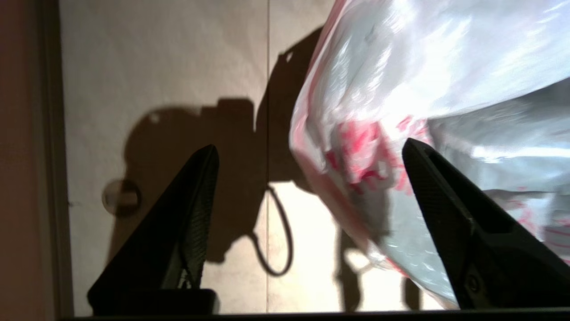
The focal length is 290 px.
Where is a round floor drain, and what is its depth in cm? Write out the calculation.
Position in the image: (121, 193)
Opposite edges: (102, 198), (140, 198)
Span in the image = 140 - 102 = 38 px
Real span: about 5.9 cm
Depth = focal length * real span / span in the image = 290 * 5.9 / 38 = 45.0 cm
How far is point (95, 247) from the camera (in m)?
0.445
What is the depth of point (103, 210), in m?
0.441
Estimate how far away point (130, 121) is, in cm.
43.4
